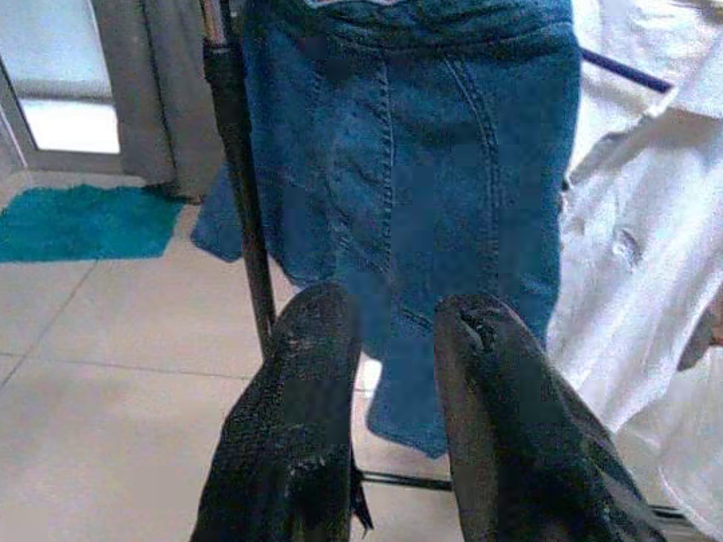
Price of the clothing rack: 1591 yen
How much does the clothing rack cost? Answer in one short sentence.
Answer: The clothing rack costs 1591 yen.
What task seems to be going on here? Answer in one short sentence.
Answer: The gripper seems to be handling clothes hanging on a rack.
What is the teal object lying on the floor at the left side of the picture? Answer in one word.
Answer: Mat
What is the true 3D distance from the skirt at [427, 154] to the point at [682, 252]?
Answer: About 17.3 cm
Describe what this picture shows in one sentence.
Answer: Two black gripper fingers point toward a blue denim garment hanging on a rack, with white clothing to the right and a teal mat on the tiled floor to the left.
